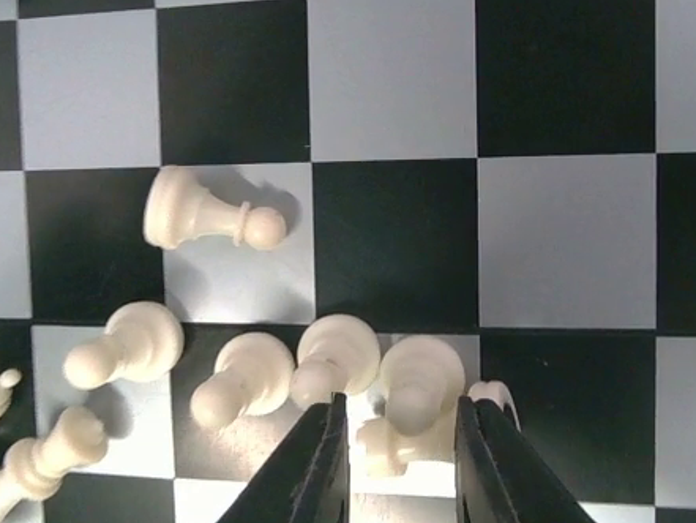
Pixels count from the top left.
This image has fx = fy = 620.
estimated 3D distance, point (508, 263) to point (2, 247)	4.2 in.
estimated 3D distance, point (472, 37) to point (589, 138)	1.1 in.
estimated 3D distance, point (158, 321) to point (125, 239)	0.8 in.
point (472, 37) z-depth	4.3 in.
